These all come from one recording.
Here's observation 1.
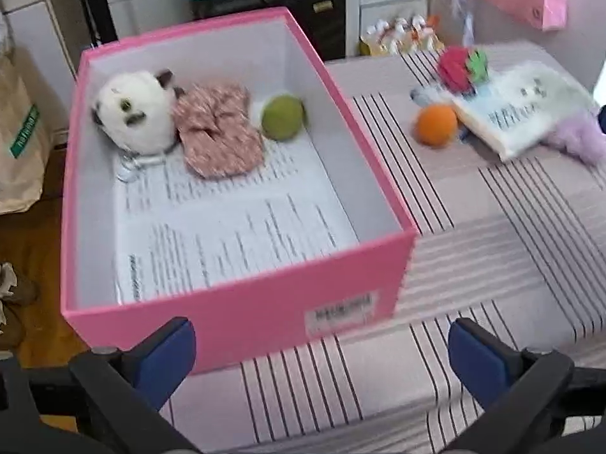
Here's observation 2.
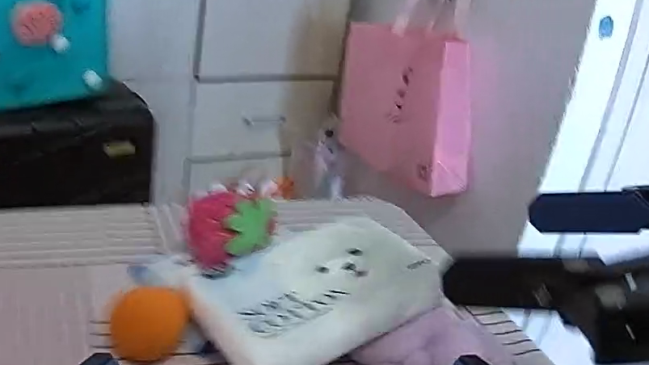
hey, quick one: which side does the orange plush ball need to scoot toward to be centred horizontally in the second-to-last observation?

Left.

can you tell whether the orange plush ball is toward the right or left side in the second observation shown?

Left.

